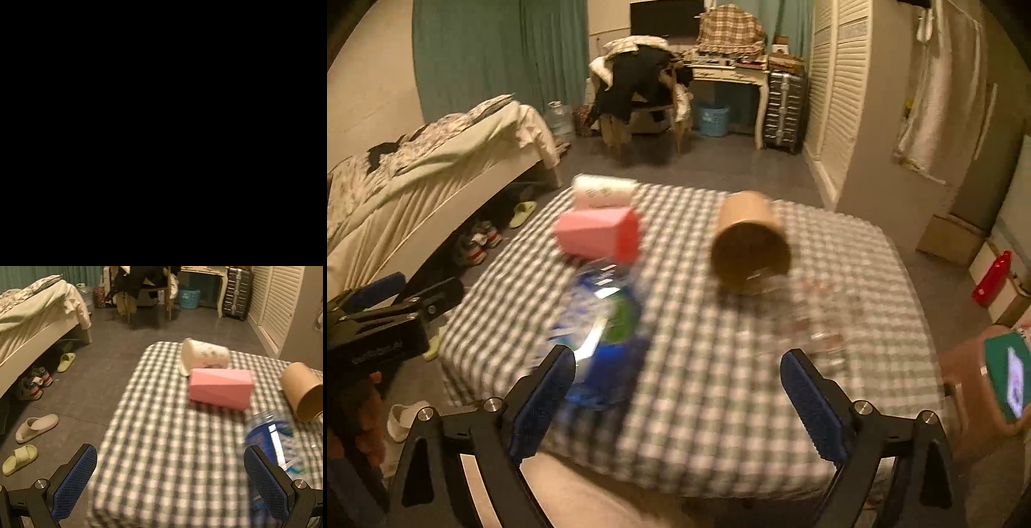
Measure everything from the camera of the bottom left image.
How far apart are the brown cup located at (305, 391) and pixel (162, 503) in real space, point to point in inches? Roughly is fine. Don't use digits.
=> Eleven inches
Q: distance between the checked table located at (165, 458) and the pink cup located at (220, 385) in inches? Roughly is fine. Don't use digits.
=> Five inches
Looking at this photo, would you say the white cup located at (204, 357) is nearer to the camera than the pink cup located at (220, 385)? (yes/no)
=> No
